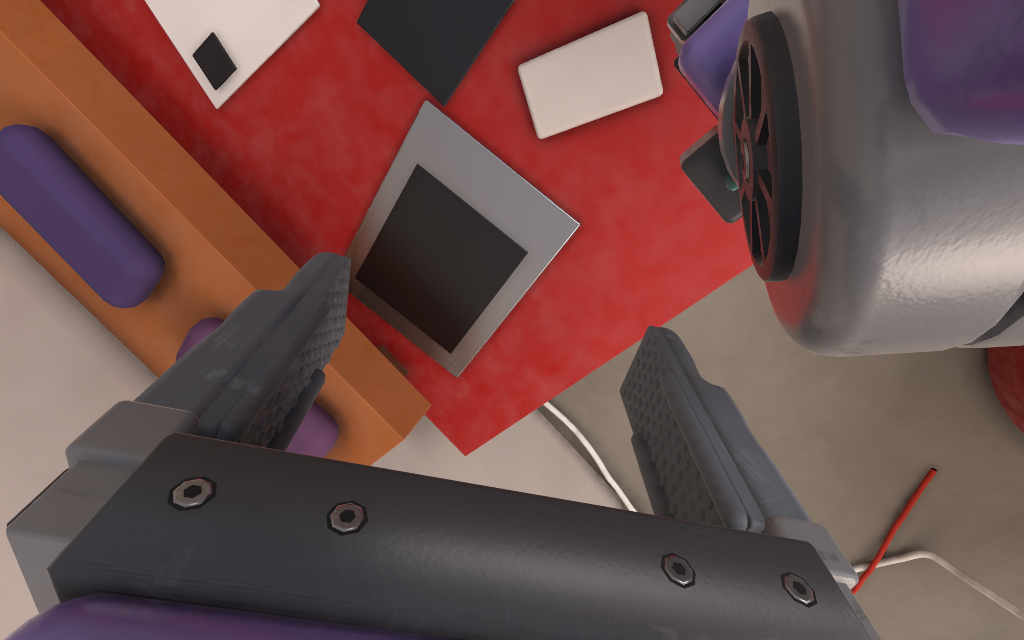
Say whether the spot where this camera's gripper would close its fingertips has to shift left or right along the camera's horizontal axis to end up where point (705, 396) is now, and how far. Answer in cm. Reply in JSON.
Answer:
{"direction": "right", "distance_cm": 5.5}

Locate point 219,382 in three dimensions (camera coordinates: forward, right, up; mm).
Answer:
(83, -52, -11)

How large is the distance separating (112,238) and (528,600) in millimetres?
663

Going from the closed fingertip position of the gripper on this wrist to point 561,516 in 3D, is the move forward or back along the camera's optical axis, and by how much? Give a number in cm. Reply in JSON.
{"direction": "back", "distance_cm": 8.8}

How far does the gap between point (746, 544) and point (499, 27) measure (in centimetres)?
56.9

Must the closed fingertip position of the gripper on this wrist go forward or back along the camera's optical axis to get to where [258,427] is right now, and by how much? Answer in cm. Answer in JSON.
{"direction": "back", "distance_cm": 5.9}

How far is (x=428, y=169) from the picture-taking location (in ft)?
1.944

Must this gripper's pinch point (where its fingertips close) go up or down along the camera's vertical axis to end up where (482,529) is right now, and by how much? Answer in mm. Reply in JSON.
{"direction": "down", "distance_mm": 24}

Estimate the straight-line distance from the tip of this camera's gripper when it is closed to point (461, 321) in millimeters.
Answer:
515

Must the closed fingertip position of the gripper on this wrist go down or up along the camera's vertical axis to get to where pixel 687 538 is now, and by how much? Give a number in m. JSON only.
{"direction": "down", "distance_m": 0.028}

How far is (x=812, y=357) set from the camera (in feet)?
3.408

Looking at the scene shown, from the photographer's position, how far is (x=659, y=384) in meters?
0.136

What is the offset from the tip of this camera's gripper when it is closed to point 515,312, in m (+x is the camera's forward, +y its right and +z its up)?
(0.489, 0.010, 0.013)

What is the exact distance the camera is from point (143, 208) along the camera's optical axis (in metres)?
0.549

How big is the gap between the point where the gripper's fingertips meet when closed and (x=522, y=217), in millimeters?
448

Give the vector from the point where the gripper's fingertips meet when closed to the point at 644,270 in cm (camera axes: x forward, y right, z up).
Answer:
(41.6, 16.6, 6.3)

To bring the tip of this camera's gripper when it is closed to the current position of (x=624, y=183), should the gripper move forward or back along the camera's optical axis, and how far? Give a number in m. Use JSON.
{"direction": "forward", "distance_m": 0.385}

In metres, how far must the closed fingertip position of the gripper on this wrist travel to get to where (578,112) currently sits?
0.431

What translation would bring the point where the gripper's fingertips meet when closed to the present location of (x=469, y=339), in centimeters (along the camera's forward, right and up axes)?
(52.1, -5.6, -2.5)

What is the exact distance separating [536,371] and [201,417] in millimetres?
602
